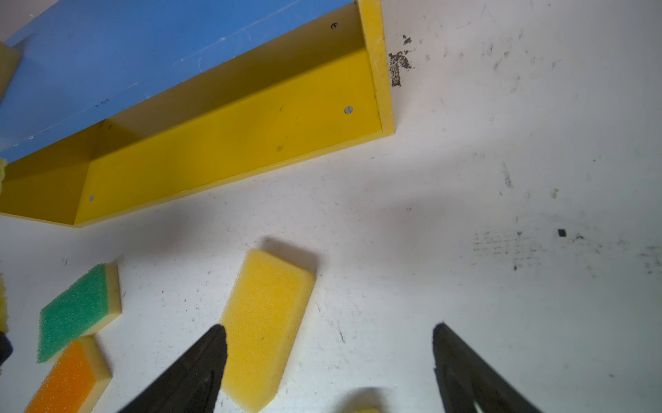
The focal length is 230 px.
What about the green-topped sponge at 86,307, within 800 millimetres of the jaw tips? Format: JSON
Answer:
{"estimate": true}
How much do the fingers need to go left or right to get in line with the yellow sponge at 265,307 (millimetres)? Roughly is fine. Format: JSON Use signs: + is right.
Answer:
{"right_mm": -56}
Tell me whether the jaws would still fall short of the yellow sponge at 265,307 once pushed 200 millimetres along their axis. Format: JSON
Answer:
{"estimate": false}
